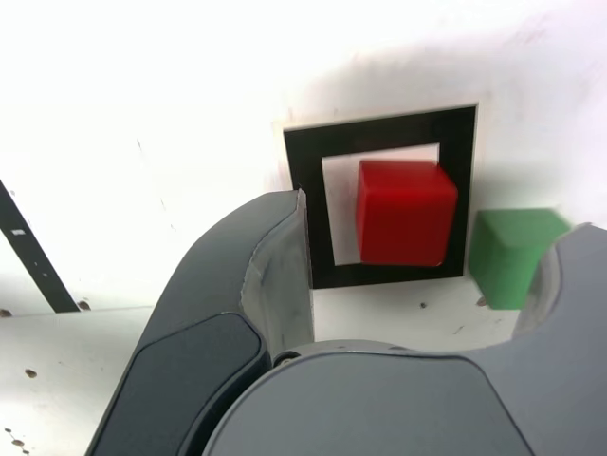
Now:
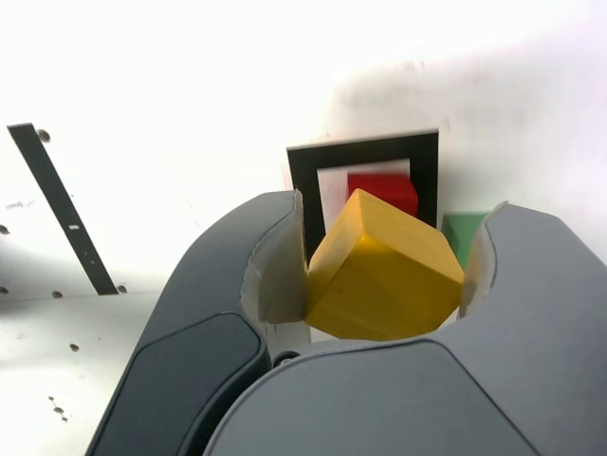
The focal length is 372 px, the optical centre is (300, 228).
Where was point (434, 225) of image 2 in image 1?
[466, 223]
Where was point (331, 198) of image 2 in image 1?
[339, 192]
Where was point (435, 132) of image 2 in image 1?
[472, 106]
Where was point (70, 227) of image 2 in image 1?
[14, 232]
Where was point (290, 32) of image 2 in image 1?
out of view
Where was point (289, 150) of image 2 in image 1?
[286, 131]
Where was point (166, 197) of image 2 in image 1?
[131, 194]
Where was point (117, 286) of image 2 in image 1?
[77, 302]
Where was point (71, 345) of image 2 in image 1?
[27, 370]
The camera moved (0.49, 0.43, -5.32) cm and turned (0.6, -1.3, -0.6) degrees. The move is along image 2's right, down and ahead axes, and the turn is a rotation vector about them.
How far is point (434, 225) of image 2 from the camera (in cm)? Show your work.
Match in image 1: (466, 223)
Lens distortion: small
Corrected for the turn = (466, 223) rotated by (-0.6, 1.3, 0.6) degrees = (476, 229)
Disparity in x = 476 - 434 = 42 px
Pixels from centre = 476 - 300 = 176 px
Depth = (focal length * move right - pixels from centre * move ahead) / disparity = (372 * 0.49 - 176 * (-5.32)) / 42 = (182.28 - (-936.32)) / 42 = 1118.6 / 42 = 26.6 cm
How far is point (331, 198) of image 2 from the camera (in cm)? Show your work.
Match in image 1: (339, 192)
Lens distortion: small
Corrected for the turn = (339, 192) rotated by (-0.6, 1.3, 0.6) degrees = (348, 196)
Disparity in x = 348 - 331 = 17 px
Pixels from centre = 348 - 300 = 48 px
Depth = (focal length * move right - pixels from centre * move ahead) / disparity = (372 * 0.49 - 48 * (-5.32)) / 17 = (182.28 - (-255.36)) / 17 = 437.64 / 17 = 25.7 cm
